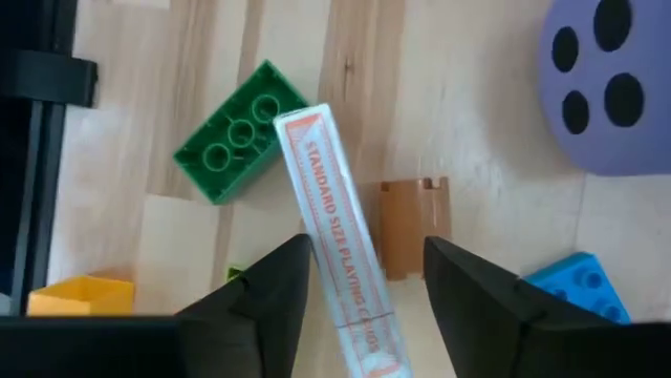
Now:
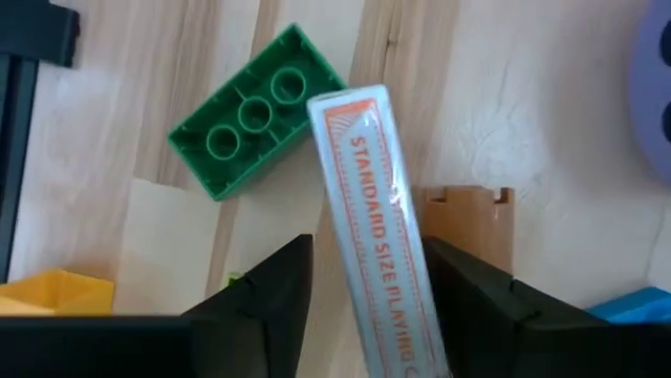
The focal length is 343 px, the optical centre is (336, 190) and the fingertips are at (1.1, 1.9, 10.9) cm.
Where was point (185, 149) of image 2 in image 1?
[186, 165]
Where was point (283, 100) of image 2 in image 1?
[262, 120]
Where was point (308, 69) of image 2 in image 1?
[280, 94]
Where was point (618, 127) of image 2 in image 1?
[538, 120]
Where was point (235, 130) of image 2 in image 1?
[226, 147]
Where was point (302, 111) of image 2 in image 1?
[272, 127]
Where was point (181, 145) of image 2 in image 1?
[184, 162]
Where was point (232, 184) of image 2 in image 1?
[226, 190]
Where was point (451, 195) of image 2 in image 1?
[393, 185]
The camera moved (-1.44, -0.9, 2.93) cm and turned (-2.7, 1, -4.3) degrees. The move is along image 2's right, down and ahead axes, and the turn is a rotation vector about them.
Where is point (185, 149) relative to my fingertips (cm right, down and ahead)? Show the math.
In image 1: (186, 165)
Lens distortion: small
With the camera's turn undone = (186, 165) rotated by (2.7, -1, 4.3) degrees = (181, 137)
Shift in y = 137 - 149 = -12 px
Pixels from centre = 137 - 190 = -53 px
Depth = (focal length · move down - pixels from centre · move ahead) / shift = (343 · (-0.9) - (-53) · 2.93) / (-12) = (-308.7 - (-155.29)) / (-12) = -153.41 / (-12) = 12.8 cm
Right of the camera = (x - centre x) · depth / focal length = (185 - 336) · 12.8 / 343 = -5.6 cm
Down from the camera = (y - centre y) · depth / focal length = (149 - 190) · 12.8 / 343 = -1.5 cm
From the fingertips = (right, down, depth) - fingertips = (-5.6, -1.5, 12.8) - (1.1, 1.9, 10.9) = (-6.7, -3.4, 1.9) cm
Between the fingers? no
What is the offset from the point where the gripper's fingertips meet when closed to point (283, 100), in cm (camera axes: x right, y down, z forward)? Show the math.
In image 1: (262, 120)
Lens distortion: small
With the camera's turn undone = (262, 120) rotated by (2.7, -1, 4.3) degrees = (261, 97)
Shift in x = 261 - 283 = -22 px
Pixels from centre = 261 - 336 = -75 px
Depth = (focal length · move right - pixels from centre · move ahead) / shift = (343 · (-1.44) - (-75) · 2.93) / (-22) = (-493.92 - (-219.75)) / (-22) = -274.17 / (-22) = 12.5 cm
Right of the camera = (x - centre x) · depth / focal length = (283 - 336) · 12.5 / 343 = -1.9 cm
Down from the camera = (y - centre y) · depth / focal length = (100 - 190) · 12.5 / 343 = -3.3 cm
From the fingertips = (right, down, depth) - fingertips = (-1.9, -3.3, 12.5) - (1.1, 1.9, 10.9) = (-3.0, -5.2, 1.6) cm
Between the fingers? no
